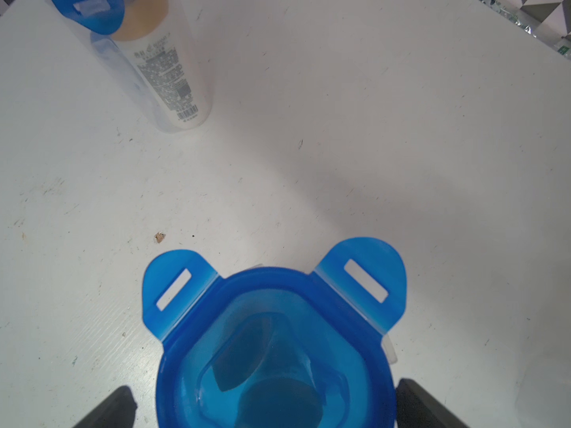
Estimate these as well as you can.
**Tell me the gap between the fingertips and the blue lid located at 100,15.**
19.6cm.

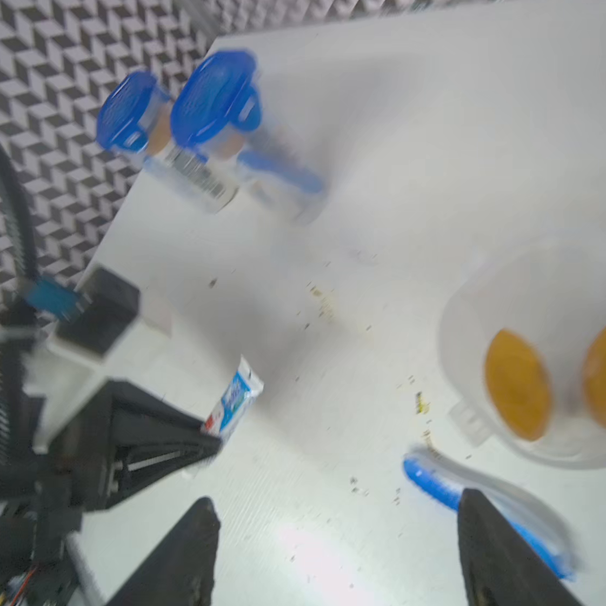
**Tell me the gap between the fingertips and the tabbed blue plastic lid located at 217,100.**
28.6cm.

